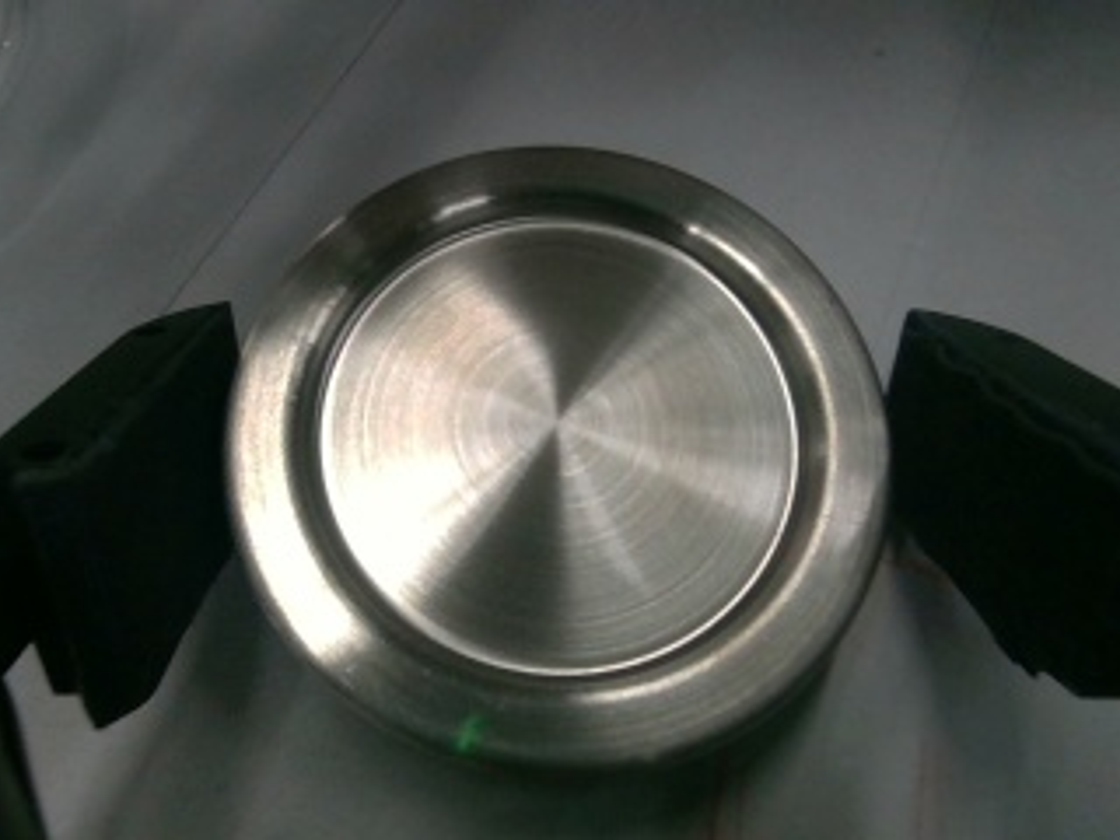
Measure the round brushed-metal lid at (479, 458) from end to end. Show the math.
Real size: about 6.2 cm
Edge pixels: (232, 458), (883, 458)
Size in pixels = 883 - 232 = 651 px
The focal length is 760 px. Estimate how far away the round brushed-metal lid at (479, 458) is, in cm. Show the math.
Distance = focal length * real size / size in pixels = 760 * 6.2 / 651 = 7.2 cm
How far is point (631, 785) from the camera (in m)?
0.08
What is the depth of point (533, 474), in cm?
7.3
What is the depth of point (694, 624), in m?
0.07
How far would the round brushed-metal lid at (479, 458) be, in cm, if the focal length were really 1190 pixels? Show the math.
Distance = focal length * real size / size in pixels = 1190 * 6.2 / 651 = 11.3 cm
